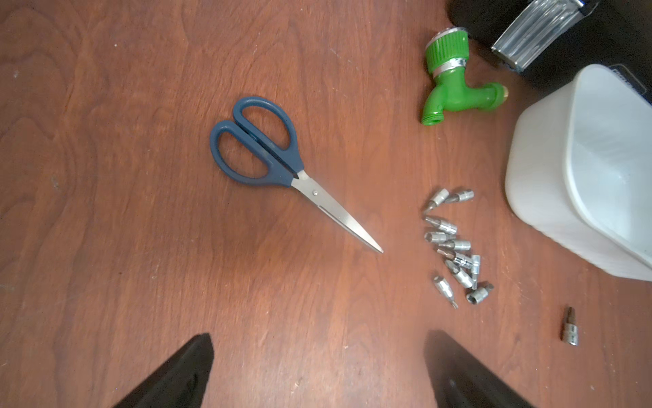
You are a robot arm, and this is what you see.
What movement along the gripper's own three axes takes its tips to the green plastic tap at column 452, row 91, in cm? It's 13cm to the right, 8cm up and 19cm forward.
